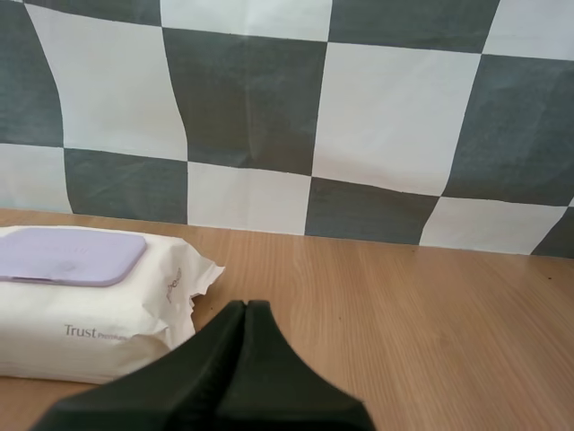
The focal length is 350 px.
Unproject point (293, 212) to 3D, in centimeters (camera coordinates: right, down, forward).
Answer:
(0.6, -0.9, 45.6)

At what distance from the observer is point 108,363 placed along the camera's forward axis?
0.231 meters

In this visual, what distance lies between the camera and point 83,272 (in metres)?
0.238

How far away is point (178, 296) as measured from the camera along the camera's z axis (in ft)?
0.871

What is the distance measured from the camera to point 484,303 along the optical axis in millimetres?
378

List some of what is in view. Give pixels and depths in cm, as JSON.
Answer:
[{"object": "lid", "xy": [67, 256], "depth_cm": 24.8}]

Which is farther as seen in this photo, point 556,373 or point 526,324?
point 526,324

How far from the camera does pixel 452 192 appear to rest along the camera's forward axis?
1.382 feet

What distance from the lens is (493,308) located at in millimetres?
374

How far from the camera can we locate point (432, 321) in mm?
345

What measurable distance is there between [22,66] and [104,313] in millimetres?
331

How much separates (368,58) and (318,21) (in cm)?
6.0

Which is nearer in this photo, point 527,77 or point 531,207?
point 527,77

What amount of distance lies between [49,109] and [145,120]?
0.116 metres

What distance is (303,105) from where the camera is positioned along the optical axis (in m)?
0.368

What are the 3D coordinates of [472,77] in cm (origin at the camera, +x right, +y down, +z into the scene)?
(18.9, -14.6, 35.6)

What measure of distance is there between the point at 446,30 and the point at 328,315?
299 millimetres

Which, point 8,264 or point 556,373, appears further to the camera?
point 556,373
